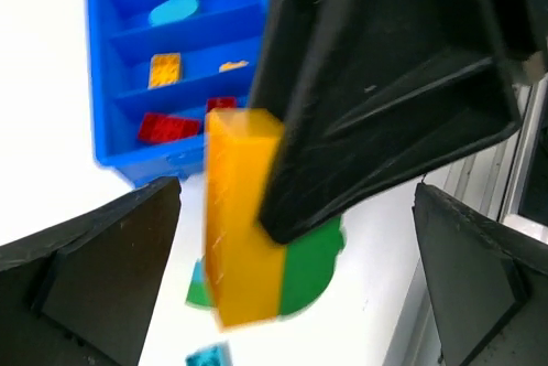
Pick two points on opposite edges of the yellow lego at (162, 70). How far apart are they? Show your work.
True size ≈ 3.6 cm
Edges: (150, 70), (181, 70)
Apparent size = 181 − 150 = 31 px
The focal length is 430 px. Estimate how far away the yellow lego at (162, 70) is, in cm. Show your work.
Distance = focal length × true size / apparent size = 430 × 3.6 / 31 = 49.9 cm
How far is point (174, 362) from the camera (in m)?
0.392
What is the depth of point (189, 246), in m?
0.438
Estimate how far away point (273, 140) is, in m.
0.122
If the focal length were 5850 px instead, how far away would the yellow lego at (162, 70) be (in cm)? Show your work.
Distance = focal length × true size / apparent size = 5850 × 3.6 / 31 = 679.4 cm
